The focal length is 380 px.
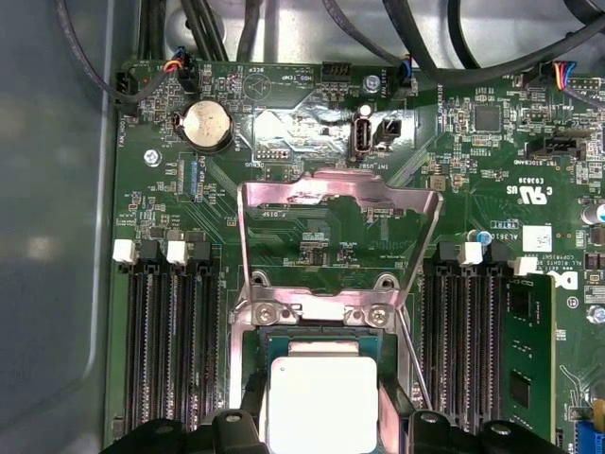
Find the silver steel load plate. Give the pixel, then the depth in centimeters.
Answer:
[285, 195], 15.9 centimeters

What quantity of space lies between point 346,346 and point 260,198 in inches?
2.82

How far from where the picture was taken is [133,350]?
0.16 m

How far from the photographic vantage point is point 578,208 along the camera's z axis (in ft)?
0.54

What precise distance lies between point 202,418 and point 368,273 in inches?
3.67

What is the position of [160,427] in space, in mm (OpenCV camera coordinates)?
(-36, 50, 95)

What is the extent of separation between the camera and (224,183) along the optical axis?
16.3 centimetres

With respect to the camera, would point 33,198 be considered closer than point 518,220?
Yes

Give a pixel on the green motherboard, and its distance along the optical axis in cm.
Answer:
(312, 133), 16.5 cm

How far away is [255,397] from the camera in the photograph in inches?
4.73

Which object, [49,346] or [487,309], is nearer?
[49,346]

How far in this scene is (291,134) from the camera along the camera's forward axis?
165 millimetres

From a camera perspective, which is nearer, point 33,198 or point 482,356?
point 33,198

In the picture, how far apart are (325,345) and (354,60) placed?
132 mm

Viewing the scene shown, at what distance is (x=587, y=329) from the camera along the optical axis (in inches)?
6.42

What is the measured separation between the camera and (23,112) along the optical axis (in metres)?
0.11

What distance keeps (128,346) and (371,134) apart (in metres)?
0.14

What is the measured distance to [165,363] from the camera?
15.7cm

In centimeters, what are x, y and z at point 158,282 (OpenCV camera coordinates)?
(-6.0, 2.1, 15.7)
